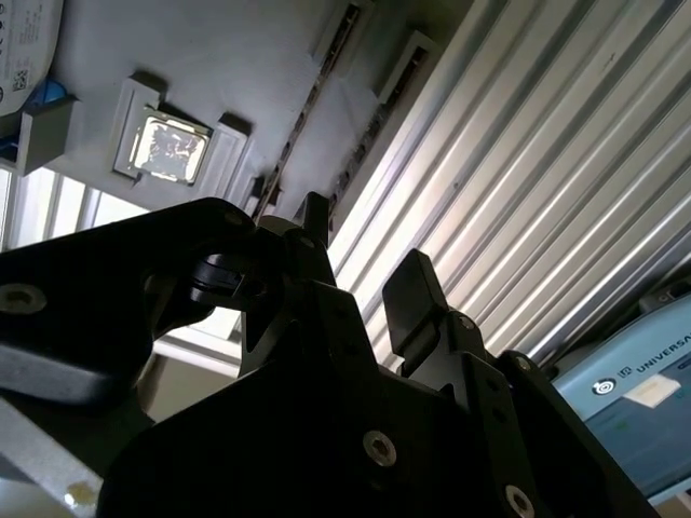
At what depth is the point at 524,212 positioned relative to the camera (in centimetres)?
27.5

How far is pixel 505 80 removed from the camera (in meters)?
0.231

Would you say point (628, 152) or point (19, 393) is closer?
point (19, 393)

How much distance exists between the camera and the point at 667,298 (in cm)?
28.9

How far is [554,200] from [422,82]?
0.382 ft

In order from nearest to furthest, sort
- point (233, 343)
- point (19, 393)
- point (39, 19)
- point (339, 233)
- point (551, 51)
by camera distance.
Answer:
point (19, 393)
point (39, 19)
point (551, 51)
point (339, 233)
point (233, 343)

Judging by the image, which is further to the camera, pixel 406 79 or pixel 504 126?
pixel 504 126

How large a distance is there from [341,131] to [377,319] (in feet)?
0.472

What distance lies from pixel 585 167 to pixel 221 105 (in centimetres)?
21.7

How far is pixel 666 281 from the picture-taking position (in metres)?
0.309

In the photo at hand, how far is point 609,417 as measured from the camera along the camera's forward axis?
33.9 centimetres

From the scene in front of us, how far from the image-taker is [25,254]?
7.4 cm

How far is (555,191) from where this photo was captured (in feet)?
0.879

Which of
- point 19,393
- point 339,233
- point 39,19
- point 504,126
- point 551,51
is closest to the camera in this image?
point 19,393

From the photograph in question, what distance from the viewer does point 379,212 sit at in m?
0.270

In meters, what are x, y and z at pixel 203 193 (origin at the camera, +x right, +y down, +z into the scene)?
(-0.080, -0.037, 0.244)

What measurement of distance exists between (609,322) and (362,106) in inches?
10.11

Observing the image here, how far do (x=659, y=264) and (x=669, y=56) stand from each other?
0.144 meters

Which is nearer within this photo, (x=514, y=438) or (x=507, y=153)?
(x=514, y=438)

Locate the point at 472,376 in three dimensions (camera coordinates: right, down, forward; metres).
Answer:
(0.028, 0.026, 0.093)

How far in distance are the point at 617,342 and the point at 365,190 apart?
0.204 metres

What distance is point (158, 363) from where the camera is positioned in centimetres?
33.5

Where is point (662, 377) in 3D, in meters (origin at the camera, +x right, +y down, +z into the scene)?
(0.238, 0.089, 0.317)
